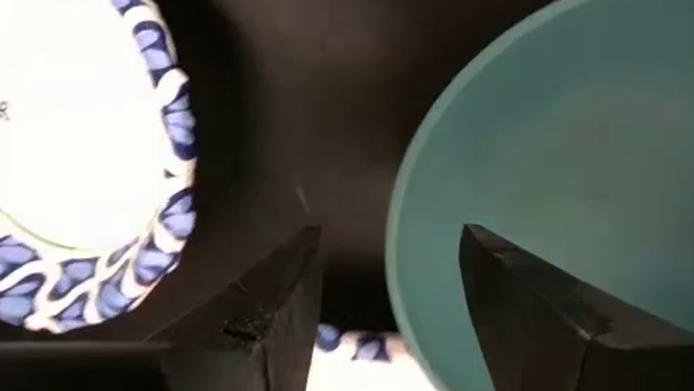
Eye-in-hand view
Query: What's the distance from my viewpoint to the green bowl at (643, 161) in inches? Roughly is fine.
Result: 6 inches.
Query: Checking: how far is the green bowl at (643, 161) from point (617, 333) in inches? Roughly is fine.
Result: Best guess: 5 inches.
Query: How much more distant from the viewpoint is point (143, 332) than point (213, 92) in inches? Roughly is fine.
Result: Around 2 inches deeper.
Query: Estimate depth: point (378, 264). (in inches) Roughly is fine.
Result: It's about 8 inches away.
